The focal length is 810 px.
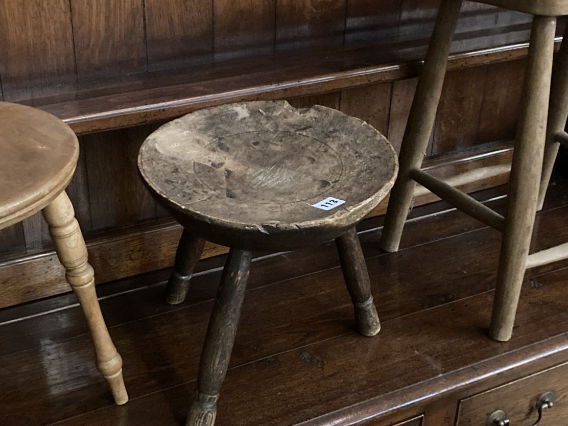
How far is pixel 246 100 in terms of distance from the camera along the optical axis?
47.9 inches

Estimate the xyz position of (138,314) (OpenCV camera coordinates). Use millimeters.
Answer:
(-222, 155, 1225)

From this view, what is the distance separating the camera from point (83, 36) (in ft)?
3.88

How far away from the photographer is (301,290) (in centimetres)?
129

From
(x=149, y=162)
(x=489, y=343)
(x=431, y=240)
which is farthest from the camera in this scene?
(x=431, y=240)

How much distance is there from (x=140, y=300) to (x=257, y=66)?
41 centimetres

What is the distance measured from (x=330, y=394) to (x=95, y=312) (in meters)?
0.33

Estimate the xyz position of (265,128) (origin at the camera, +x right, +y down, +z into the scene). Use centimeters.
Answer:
(-3, -11, 110)

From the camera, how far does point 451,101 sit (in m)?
1.57

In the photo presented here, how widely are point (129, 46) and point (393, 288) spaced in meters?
0.55

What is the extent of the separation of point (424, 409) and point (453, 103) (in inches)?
26.6

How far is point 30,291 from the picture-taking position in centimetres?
124

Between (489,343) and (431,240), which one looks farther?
(431,240)

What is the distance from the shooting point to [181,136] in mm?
1062

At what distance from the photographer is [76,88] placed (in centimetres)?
119

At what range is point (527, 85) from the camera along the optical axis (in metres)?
1.07

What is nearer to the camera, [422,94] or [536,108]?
[536,108]

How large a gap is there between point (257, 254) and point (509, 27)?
0.61 m

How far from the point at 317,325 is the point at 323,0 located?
1.77 ft

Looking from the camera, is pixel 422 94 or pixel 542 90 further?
pixel 422 94

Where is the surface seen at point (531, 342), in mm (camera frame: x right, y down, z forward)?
(362, 190, 1190)

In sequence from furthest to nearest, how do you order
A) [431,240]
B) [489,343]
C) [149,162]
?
[431,240], [489,343], [149,162]

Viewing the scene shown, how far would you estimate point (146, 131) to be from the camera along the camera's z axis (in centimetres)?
128
